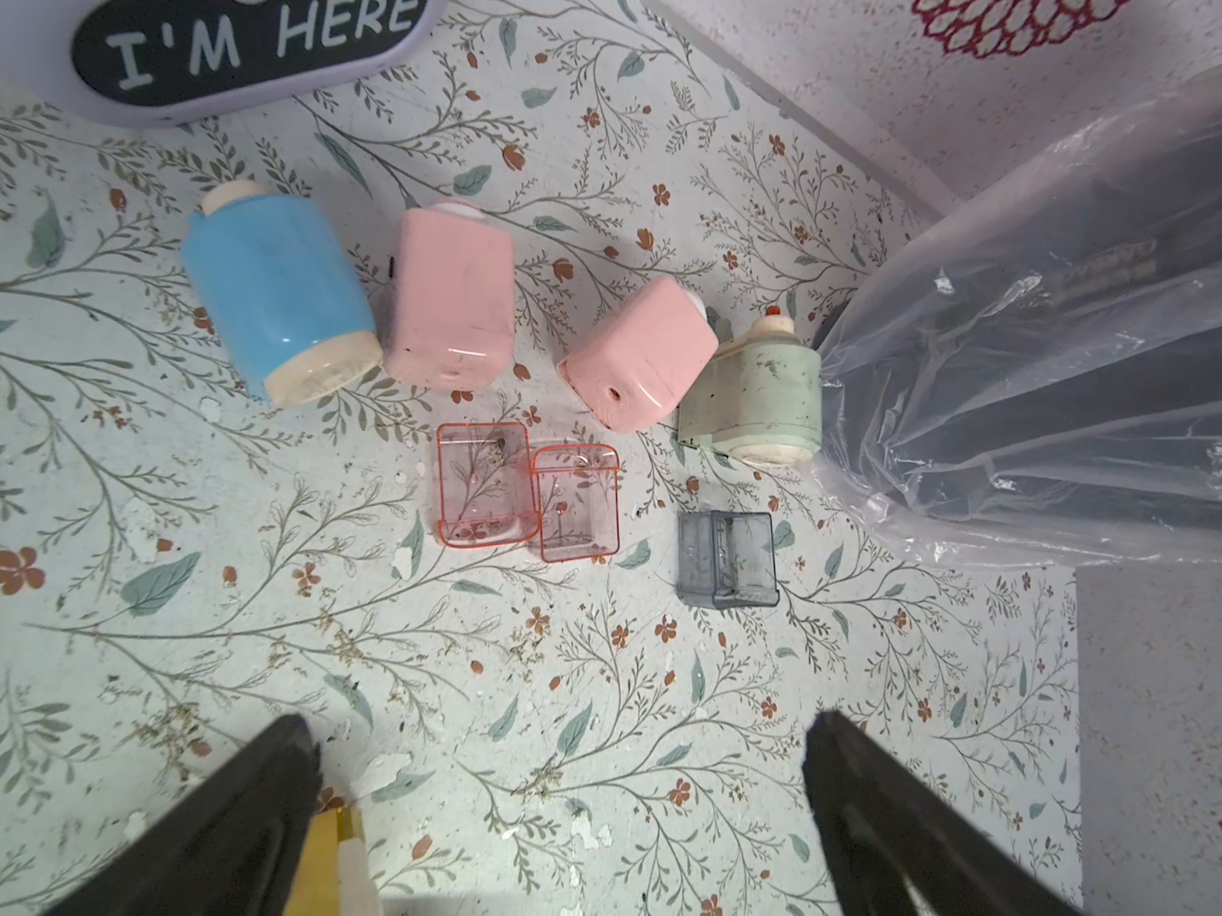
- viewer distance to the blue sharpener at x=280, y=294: 19.0 cm
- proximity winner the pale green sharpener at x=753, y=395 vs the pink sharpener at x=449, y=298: the pink sharpener
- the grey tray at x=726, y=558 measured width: 6.0 cm
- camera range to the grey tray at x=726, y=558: 34.5 cm
